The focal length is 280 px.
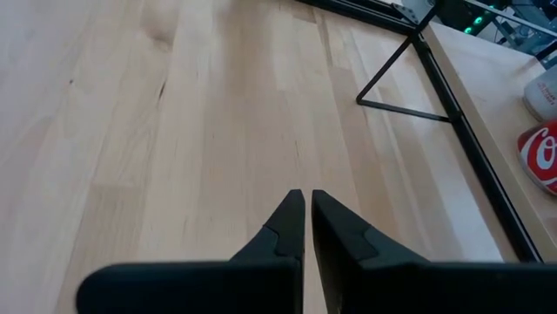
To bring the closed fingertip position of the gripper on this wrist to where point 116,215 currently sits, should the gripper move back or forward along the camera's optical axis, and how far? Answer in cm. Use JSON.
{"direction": "forward", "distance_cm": 13.5}

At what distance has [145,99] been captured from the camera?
0.32 m

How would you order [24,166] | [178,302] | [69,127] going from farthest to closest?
[69,127], [24,166], [178,302]

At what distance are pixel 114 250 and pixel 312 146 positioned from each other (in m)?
0.24

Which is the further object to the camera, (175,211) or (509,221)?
(509,221)

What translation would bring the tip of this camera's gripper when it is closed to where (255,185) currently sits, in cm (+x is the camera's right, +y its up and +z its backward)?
(-3.5, -1.1, -19.7)

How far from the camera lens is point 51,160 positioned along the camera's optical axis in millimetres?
249

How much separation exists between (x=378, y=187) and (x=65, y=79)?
37.9 cm

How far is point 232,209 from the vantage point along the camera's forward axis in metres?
0.28

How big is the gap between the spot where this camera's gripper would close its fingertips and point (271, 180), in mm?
208

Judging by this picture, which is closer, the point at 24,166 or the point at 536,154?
the point at 536,154

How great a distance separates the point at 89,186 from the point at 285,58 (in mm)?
317

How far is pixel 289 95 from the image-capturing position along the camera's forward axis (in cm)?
39.8

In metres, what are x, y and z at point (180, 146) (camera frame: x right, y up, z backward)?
(-0.103, 0.011, -0.299)

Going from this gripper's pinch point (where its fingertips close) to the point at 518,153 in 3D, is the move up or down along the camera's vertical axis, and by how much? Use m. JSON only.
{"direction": "up", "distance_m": 0.021}

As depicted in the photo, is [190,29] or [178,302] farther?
[190,29]

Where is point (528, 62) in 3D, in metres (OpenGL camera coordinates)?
(0.332, 0.126, -0.372)

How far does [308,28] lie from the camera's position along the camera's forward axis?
0.51 metres

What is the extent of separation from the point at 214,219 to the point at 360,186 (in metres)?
0.19

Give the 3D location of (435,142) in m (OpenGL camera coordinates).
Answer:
(0.257, 0.024, -0.458)

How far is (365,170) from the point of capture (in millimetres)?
374

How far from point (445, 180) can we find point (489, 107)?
0.581 feet

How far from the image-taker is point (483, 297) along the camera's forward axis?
36 millimetres

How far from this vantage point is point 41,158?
247 millimetres

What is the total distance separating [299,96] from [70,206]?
295 millimetres

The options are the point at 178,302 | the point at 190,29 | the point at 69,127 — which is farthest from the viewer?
the point at 190,29

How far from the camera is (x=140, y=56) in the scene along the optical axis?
34.4 cm
